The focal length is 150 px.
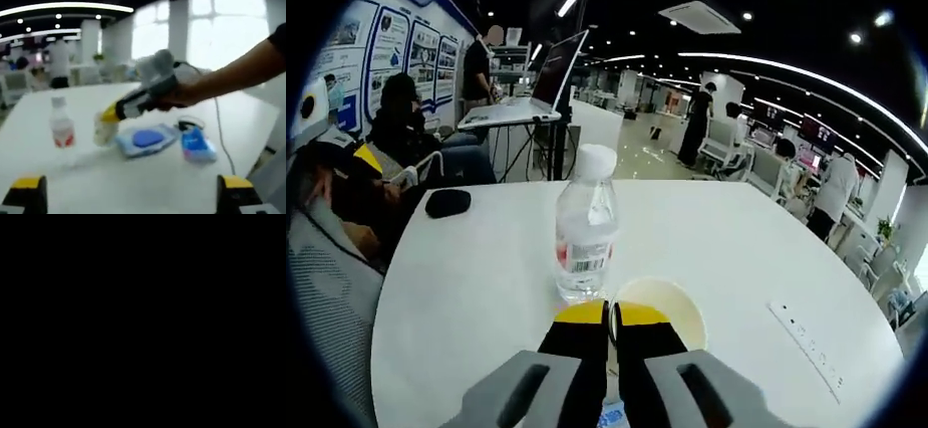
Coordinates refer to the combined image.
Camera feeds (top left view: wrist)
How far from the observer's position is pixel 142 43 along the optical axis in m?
4.38

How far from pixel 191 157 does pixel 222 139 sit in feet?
0.69

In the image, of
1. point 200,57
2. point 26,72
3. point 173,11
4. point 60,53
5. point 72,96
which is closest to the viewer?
point 72,96

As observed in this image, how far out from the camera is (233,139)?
1.622 feet

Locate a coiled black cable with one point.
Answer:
(191, 122)

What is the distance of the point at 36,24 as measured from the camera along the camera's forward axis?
4111 millimetres

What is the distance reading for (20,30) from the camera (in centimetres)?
384.9

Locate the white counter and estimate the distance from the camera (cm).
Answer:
[131, 188], 27.2 cm

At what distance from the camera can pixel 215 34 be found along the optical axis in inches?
91.43

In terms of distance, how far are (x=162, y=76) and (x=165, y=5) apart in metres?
4.18

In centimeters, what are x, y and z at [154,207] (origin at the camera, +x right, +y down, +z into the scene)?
(2.7, 19.0, 22.9)

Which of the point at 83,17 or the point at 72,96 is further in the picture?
the point at 83,17

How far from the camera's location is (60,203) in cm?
20.0

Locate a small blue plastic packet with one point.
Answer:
(197, 147)

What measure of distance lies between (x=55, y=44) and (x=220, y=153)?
9.508ft

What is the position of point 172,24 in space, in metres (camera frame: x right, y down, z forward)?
(0.753, -2.017, 3.093)

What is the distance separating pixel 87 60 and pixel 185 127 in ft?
18.15

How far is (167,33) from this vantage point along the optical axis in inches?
128.73

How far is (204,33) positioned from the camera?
2.52 m

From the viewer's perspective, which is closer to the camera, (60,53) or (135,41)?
(60,53)
